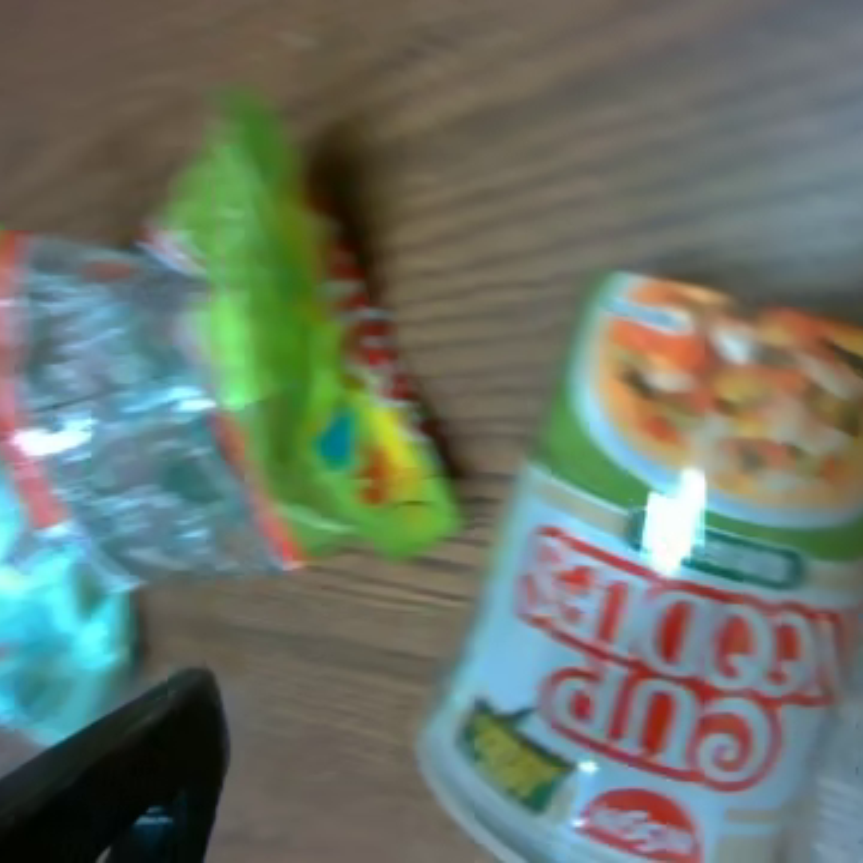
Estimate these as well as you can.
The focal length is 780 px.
<question>Suppose I flip the picture like a mirror. Where does the snack packet at (320, 382) land relative to the instant noodle cup at (629, 722): right or left?</question>
<answer>right</answer>
<question>If you flipped this picture across its horizontal axis, on which side of the snack packet at (320, 382) would the instant noodle cup at (629, 722) be: left or right?</question>
<answer>right</answer>
<question>Starting at the camera, which would the arm touch after the longer straight move, the snack packet at (320, 382) or the instant noodle cup at (629, 722)?</question>
<answer>the snack packet</answer>
<question>Suppose one were moved onto the camera's line of sight to the other, both keeping their distances. Which of the snack packet at (320, 382) or the instant noodle cup at (629, 722) would be blocked?</question>
<answer>the snack packet</answer>
